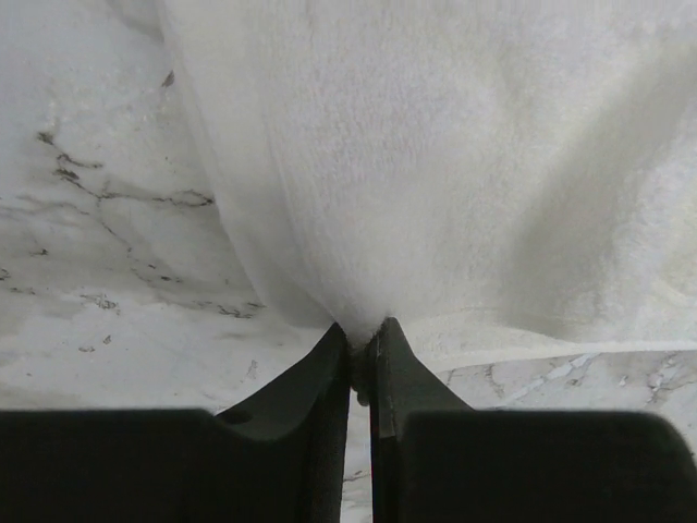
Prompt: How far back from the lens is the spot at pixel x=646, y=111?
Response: The distance between the camera and the spot at pixel x=646, y=111 comes out to 14.7cm.

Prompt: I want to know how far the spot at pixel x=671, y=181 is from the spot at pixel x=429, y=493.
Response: The spot at pixel x=429, y=493 lies at a distance from the spot at pixel x=671, y=181 of about 17.5cm.

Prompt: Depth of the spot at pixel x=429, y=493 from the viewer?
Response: Measured from the camera, the spot at pixel x=429, y=493 is 3.0cm away.

